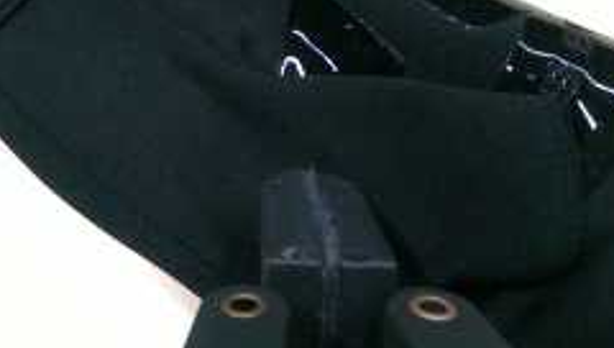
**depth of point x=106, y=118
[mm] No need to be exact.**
126

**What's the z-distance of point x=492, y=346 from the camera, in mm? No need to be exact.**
65

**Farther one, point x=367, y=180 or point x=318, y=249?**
point x=367, y=180

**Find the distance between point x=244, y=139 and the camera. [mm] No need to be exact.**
125

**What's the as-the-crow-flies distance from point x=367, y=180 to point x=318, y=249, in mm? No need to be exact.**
46

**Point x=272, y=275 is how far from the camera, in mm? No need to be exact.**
76

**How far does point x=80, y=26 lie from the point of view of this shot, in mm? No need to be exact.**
138

